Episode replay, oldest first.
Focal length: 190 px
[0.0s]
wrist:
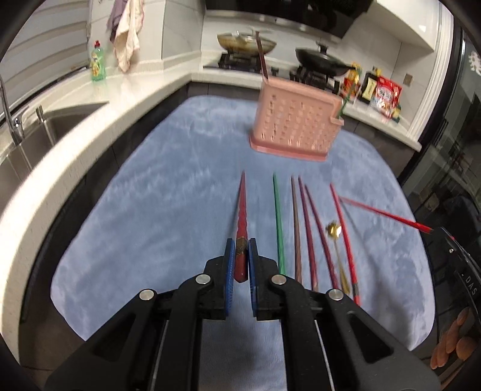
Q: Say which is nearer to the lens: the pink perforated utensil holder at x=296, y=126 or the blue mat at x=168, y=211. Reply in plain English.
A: It's the blue mat.
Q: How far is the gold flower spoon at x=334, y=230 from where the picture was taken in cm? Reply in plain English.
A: Around 25.7 centimetres.
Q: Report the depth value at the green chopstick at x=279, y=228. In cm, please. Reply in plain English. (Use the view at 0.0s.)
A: I'd estimate 25.3 centimetres.
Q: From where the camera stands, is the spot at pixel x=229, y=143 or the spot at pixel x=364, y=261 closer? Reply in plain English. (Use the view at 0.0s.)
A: Looks like the spot at pixel x=364, y=261.
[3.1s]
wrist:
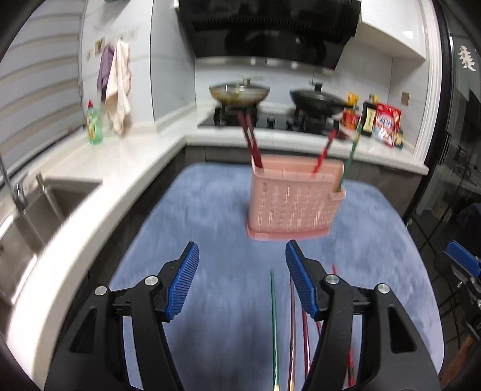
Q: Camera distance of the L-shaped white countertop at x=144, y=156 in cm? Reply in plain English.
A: I'd say 52.5 centimetres.
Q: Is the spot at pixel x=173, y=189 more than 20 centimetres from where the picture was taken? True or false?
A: true
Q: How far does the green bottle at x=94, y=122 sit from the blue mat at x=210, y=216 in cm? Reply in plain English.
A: It comes to 78.9 centimetres.
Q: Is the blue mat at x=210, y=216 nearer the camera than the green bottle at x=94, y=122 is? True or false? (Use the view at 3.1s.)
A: true
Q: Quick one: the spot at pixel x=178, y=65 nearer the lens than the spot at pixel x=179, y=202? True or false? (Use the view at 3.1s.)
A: false
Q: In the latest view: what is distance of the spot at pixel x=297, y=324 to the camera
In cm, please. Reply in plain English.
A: It's 21.9 centimetres away.
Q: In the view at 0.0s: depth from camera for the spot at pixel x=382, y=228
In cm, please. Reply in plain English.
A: I'd say 28.7 centimetres.
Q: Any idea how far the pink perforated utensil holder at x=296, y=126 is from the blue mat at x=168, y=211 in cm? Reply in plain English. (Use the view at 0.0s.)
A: roughly 27.6 centimetres
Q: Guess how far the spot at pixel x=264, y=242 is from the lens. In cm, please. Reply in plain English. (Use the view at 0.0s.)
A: 23.8 centimetres from the camera.
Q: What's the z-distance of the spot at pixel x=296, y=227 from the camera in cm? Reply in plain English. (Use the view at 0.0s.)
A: 25.8 centimetres.
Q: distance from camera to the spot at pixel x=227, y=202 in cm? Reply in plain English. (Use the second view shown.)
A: The depth is 44.7 centimetres.
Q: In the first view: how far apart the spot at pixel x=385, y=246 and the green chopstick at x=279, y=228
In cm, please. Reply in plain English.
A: 22.5 centimetres
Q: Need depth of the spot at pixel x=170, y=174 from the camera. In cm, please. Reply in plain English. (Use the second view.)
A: That's 61.9 centimetres.
